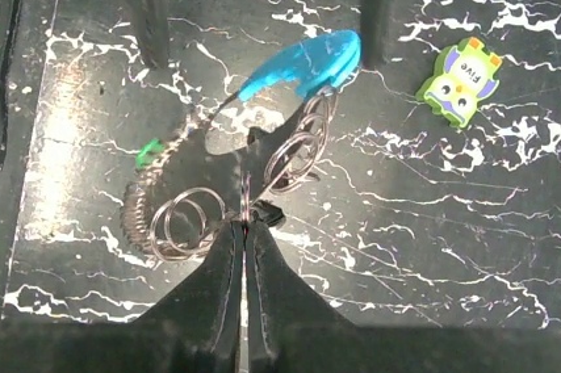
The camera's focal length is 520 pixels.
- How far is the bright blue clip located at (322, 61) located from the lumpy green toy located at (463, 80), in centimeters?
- That's roughly 30.4 cm.
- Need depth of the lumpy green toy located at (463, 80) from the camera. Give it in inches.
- About 17.5 in from the camera.
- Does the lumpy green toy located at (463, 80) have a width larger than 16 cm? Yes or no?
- no
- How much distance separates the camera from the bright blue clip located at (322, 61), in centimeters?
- The bright blue clip located at (322, 61) sits about 18.8 cm away.
